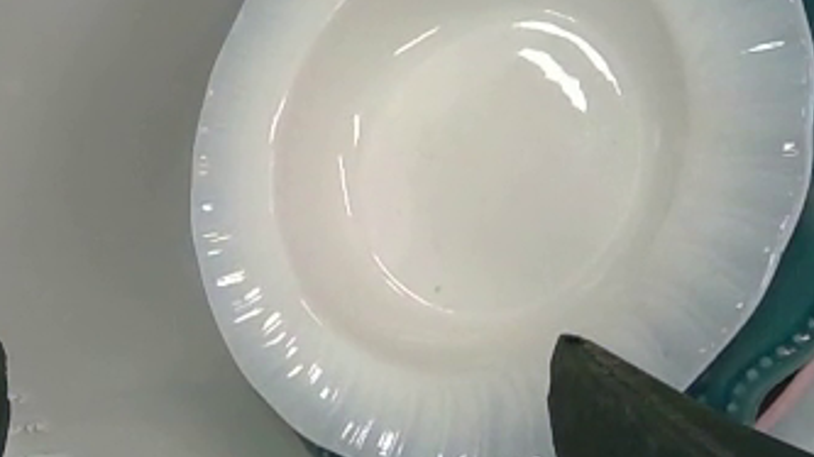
Prompt: Is the gripper going to be short of the teal plate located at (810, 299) even after moving 10 cm in the direction it points? (Y/N)
Response: N.

Prompt: Left or right: where is the teal plate relative to the jaws?
Response: Looks like right.

